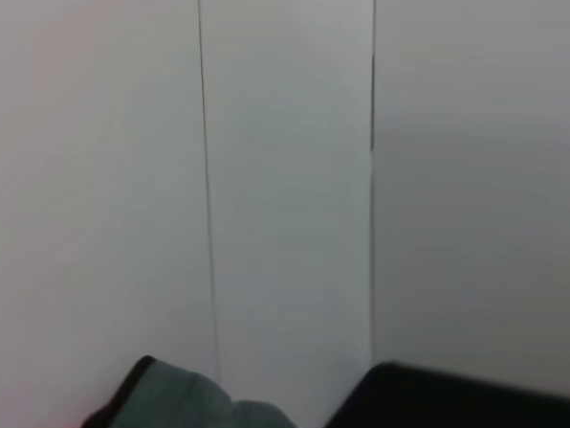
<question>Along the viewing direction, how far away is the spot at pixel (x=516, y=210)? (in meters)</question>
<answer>The spot at pixel (x=516, y=210) sits about 0.775 m away.</answer>
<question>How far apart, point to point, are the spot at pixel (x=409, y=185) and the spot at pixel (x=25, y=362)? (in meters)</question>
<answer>My estimate is 0.588 m.</answer>
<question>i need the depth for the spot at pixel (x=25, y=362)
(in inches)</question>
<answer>Maybe 13.3 in.</answer>
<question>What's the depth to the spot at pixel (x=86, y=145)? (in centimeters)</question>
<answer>Roughly 36.1 cm from the viewpoint.</answer>
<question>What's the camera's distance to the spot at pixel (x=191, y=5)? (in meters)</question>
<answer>That's 0.437 m.</answer>
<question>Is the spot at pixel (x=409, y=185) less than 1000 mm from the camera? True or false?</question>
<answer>true</answer>
